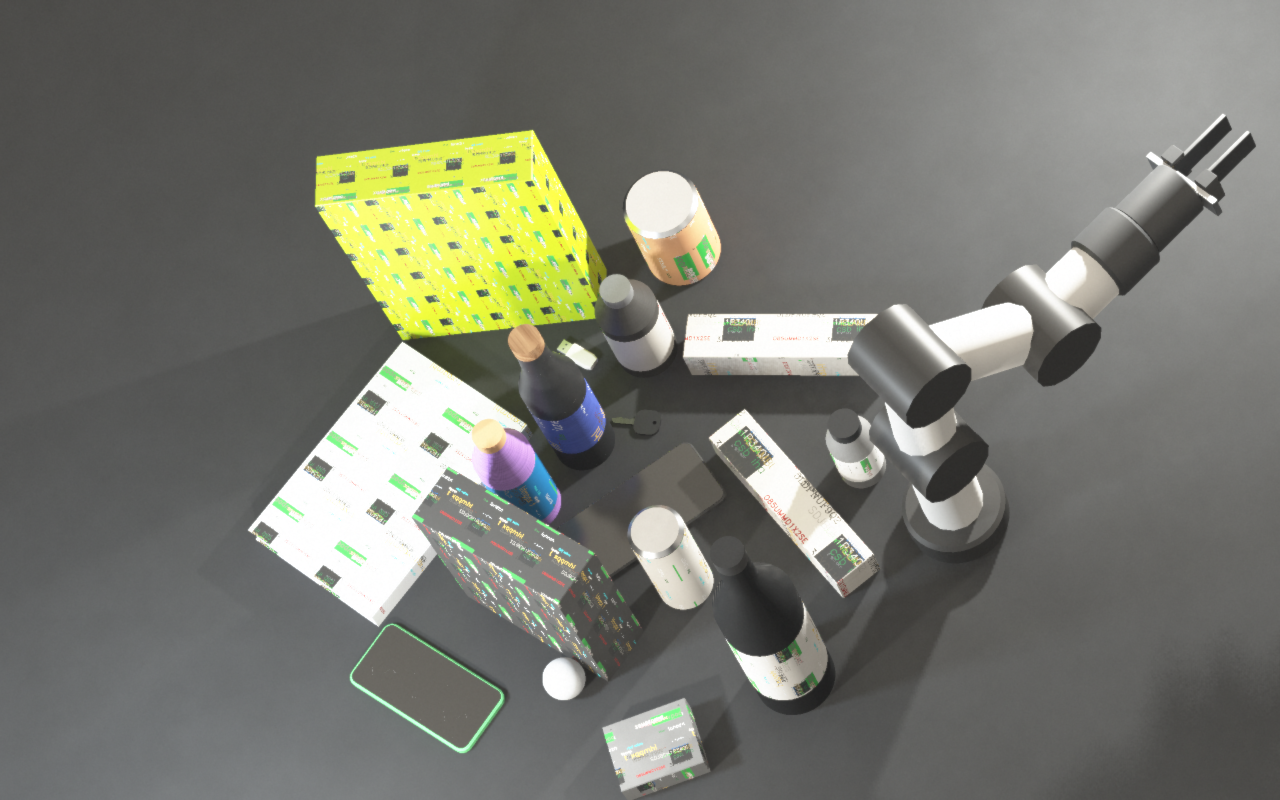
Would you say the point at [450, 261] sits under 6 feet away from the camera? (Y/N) N.
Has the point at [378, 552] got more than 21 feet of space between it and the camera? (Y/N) N.
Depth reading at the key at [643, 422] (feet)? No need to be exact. 12
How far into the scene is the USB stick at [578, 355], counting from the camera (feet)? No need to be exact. 12
